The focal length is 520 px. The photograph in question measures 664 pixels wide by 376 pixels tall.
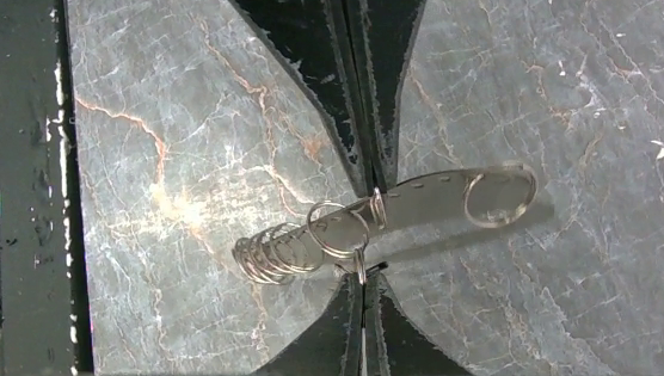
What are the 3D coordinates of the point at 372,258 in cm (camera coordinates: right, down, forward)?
(2.2, 3.9, 27.9)

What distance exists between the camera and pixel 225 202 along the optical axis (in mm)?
295

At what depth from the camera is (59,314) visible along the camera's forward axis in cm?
28.7

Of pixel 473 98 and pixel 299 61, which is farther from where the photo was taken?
pixel 473 98

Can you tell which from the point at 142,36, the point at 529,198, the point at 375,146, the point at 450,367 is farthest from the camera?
the point at 142,36

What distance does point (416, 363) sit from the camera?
0.081m

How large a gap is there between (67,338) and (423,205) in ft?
0.676

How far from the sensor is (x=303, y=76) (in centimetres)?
9.9

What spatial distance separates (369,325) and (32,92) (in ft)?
0.981

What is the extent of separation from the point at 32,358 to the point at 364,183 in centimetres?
24.3

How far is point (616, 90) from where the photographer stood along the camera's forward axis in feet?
0.953

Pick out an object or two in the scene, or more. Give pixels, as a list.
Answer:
- keyring (498, 198)

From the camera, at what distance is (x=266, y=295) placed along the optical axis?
0.279 meters

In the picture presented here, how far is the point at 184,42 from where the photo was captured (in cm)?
32.3

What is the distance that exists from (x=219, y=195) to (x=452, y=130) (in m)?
0.137

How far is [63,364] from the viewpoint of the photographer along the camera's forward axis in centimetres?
28.0

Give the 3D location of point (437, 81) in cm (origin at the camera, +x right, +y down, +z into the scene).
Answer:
(6.2, -6.2, 30.2)
